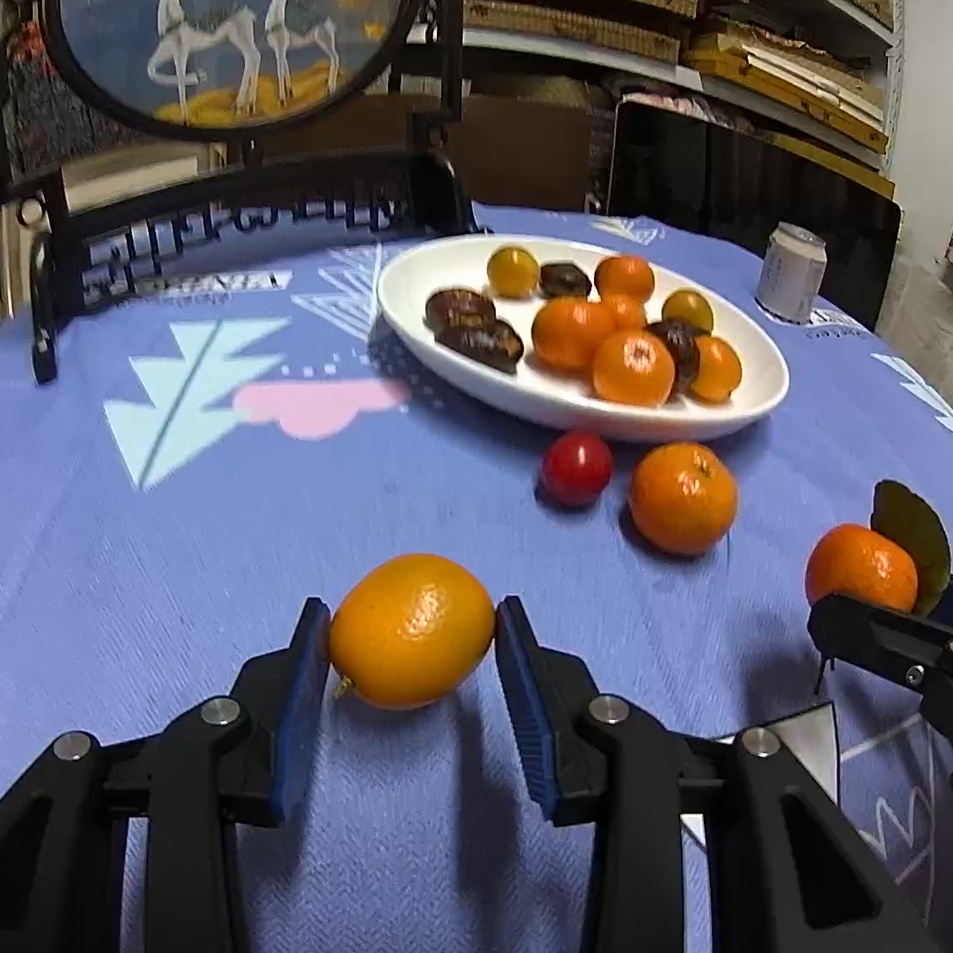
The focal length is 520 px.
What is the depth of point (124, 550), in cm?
18.1
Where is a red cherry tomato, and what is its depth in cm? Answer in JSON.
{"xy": [576, 465], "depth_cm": 19.3}
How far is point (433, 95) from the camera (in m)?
0.896
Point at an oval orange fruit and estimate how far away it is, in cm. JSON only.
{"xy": [684, 495], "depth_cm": 17.3}
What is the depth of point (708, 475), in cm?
17.5
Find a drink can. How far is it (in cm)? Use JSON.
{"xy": [797, 254], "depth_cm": 35.6}
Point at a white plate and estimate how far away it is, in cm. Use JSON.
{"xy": [539, 395], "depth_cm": 20.2}
